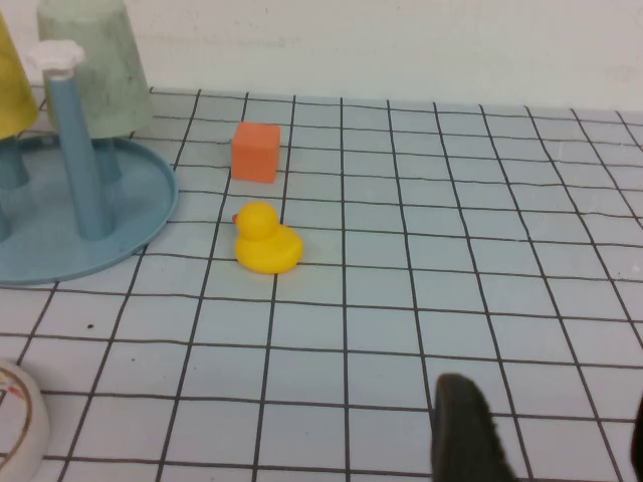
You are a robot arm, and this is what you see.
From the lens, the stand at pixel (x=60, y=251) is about 43.9 centimetres away.
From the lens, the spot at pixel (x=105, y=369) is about 36.7 centimetres away.
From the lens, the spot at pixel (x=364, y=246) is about 47.5 centimetres away.
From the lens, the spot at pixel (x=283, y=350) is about 38.8 centimetres away.
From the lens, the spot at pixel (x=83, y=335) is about 38.5 centimetres away.
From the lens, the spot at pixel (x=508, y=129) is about 63.6 centimetres away.
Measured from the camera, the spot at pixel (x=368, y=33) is 62.1 centimetres away.
